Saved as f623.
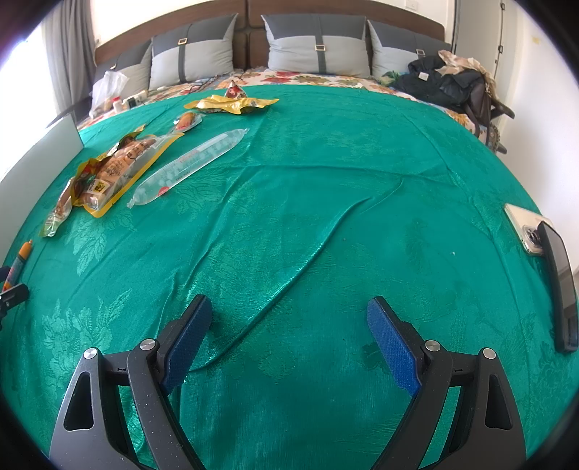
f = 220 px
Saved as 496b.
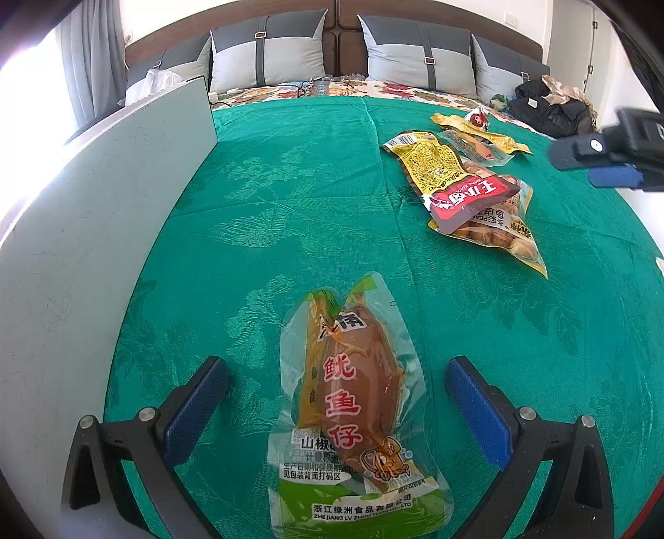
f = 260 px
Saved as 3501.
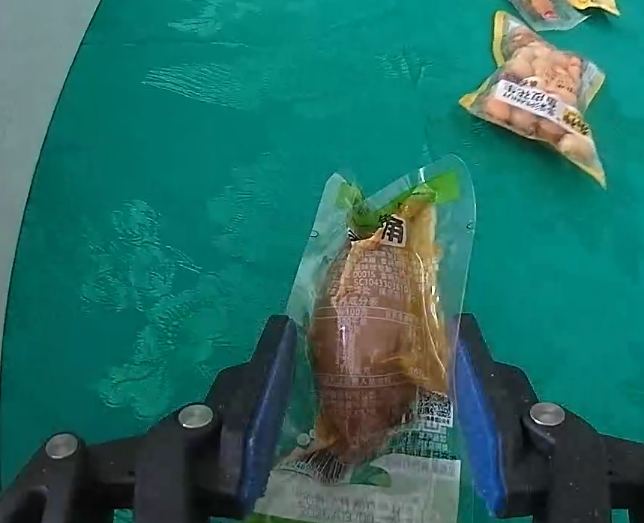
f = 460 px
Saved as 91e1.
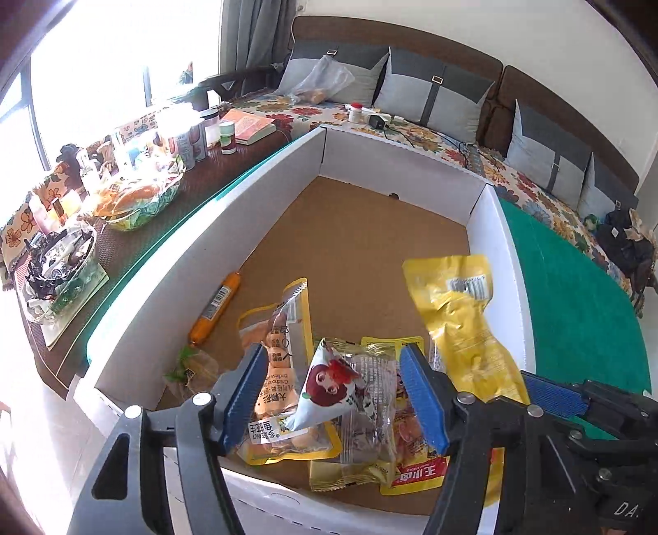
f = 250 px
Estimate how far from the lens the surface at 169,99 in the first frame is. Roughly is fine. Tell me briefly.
441 mm or so.
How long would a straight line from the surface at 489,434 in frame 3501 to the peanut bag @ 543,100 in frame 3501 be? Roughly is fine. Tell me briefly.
Around 208 mm.
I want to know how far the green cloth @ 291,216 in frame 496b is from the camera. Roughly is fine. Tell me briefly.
Close to 175 mm.
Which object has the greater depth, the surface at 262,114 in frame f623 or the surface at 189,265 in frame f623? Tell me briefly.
The surface at 262,114 in frame f623 lies farther out.
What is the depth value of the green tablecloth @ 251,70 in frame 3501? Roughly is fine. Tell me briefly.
About 217 mm from the camera.
